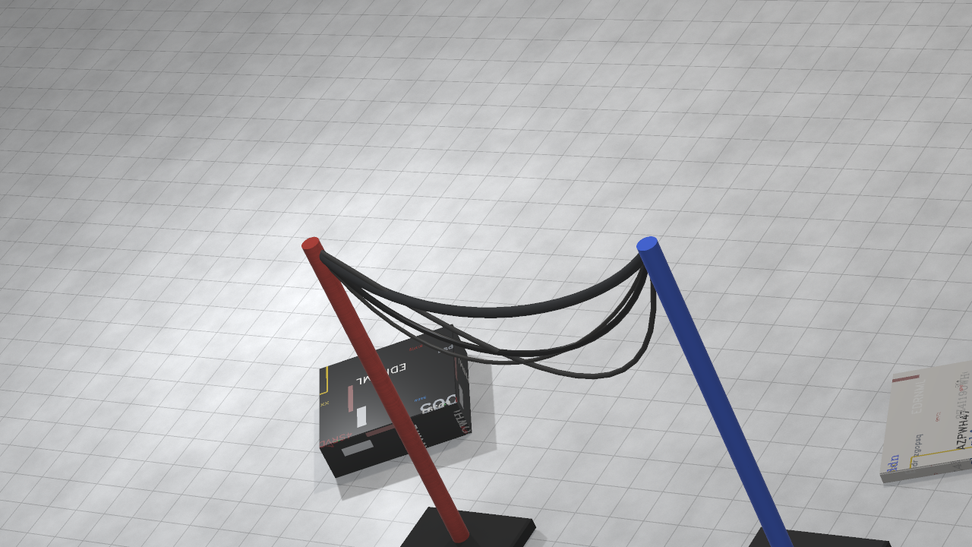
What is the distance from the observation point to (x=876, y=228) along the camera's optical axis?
3.46 metres

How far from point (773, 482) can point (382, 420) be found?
41.8 centimetres

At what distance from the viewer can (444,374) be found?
347.1 cm

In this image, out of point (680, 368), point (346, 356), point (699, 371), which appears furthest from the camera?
point (346, 356)

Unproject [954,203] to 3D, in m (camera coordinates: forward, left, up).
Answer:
(3.447, -0.442, 0.066)

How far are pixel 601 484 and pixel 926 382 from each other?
0.31m

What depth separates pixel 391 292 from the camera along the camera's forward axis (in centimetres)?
310.8

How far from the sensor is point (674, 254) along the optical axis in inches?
139.89

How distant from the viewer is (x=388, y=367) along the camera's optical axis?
3514 millimetres

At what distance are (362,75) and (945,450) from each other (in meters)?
1.09

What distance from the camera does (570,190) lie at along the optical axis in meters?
3.71

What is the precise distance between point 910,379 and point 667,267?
0.43 metres

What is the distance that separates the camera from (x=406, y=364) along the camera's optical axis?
3.51 metres

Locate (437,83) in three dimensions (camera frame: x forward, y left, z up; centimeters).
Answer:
(396.5, 5.2, 20.6)

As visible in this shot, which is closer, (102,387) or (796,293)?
(796,293)

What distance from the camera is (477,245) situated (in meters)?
3.69

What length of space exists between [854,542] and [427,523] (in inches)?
17.25

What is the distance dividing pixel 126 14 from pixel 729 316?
1.18m

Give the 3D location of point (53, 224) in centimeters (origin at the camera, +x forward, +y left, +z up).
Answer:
(403.9, 47.8, 5.4)

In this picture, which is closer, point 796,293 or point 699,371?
point 699,371

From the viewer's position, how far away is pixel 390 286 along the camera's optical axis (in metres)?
3.69

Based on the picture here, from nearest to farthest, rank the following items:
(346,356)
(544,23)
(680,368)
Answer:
(680,368), (346,356), (544,23)

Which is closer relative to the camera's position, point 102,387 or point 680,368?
point 680,368
